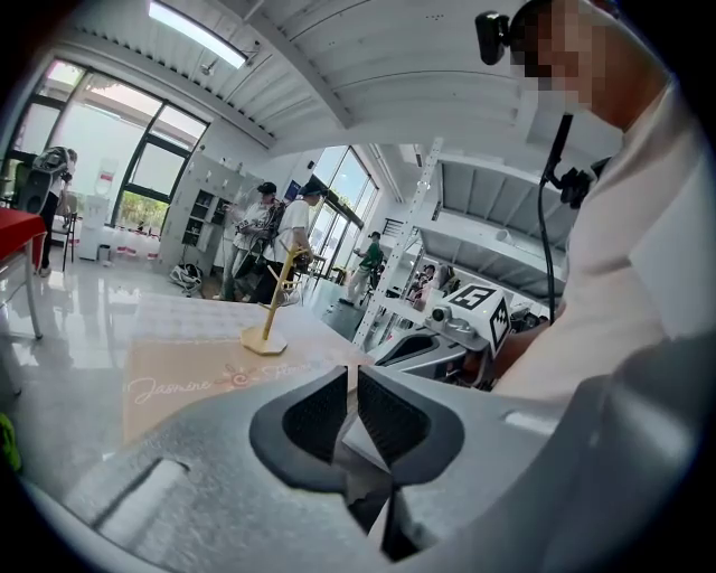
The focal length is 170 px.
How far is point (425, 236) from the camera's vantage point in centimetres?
91.8

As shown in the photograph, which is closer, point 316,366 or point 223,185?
point 316,366

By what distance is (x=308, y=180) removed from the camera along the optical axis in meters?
3.65

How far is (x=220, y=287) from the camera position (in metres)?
2.21

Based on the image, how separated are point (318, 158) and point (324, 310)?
12.140 feet

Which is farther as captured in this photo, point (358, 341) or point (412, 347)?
point (358, 341)

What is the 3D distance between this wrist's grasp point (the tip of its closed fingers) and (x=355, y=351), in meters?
0.67

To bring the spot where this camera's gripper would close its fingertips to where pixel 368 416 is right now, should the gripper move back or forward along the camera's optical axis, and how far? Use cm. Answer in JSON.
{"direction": "back", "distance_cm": 4.9}

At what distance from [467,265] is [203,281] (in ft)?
10.92

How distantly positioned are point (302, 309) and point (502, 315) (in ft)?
3.11

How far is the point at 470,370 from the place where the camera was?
6.68 inches

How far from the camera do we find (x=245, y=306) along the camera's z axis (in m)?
0.69

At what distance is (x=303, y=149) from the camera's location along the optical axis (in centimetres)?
228.8

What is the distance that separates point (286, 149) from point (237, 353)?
11.008 ft

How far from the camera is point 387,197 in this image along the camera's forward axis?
6.23m

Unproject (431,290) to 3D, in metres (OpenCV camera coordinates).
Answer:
(0.393, 0.032, 0.837)

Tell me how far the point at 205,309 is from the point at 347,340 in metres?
0.63

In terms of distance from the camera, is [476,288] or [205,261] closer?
[476,288]

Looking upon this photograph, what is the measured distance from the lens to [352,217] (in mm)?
5754

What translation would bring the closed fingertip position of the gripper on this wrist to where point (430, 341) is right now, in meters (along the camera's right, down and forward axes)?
(0.087, 0.020, 0.089)

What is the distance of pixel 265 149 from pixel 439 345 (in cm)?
408.6

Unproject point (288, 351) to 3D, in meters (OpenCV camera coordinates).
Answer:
(-0.229, 0.230, 0.527)

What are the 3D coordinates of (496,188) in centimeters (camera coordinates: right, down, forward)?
(82.6, -56.4, 74.5)

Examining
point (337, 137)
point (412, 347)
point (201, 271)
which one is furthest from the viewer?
point (201, 271)

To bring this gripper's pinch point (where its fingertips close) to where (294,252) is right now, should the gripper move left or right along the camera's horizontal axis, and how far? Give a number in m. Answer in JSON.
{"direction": "left", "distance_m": 0.194}

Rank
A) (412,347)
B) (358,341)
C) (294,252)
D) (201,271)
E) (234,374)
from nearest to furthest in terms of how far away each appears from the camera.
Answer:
(412,347)
(234,374)
(294,252)
(358,341)
(201,271)

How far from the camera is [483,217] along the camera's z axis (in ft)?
3.55
